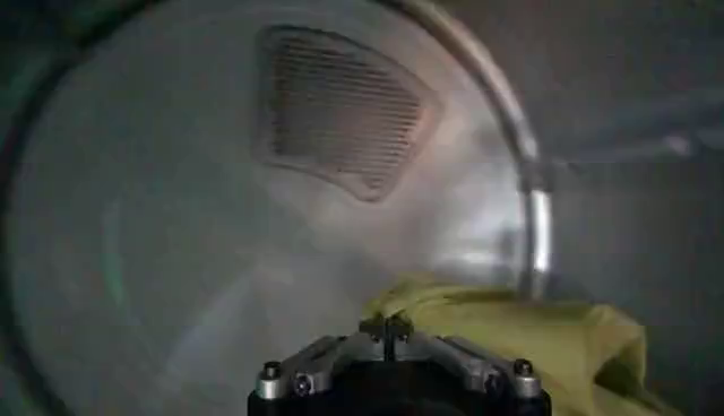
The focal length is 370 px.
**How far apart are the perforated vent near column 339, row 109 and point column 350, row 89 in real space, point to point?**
14 mm

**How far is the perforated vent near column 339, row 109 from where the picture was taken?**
251 mm

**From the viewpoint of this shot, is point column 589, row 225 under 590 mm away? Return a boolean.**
True

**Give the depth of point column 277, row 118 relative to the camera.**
252 mm

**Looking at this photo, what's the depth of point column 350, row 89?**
249 mm

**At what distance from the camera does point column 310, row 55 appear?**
245 mm

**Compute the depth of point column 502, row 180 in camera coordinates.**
252 mm

